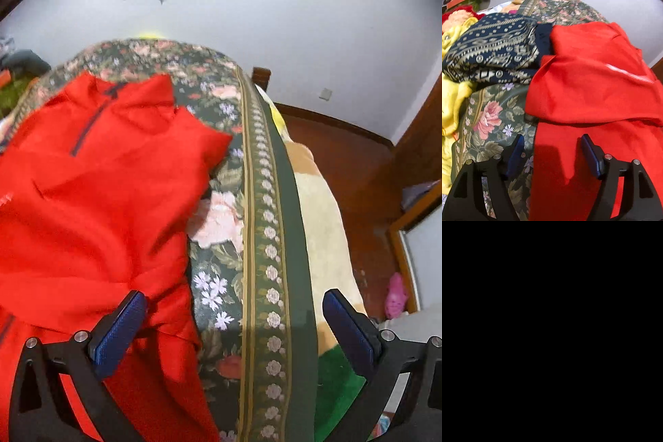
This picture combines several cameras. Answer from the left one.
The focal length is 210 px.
The real-world distance between the cream blanket at (320, 221) and the bedspread at (229, 244) is approximately 12 cm.
The wooden floor at (351, 163) lies at a distance from the dark zip at (84, 134) of about 145 cm.
The distance from the camera to the dark zip at (84, 134) comes out to 21 cm.
Relative to the camera, the cream blanket at (320, 221) sits at a depth of 21 cm.
Between pixel (229, 359) and pixel (356, 185), the distance is 129 cm.
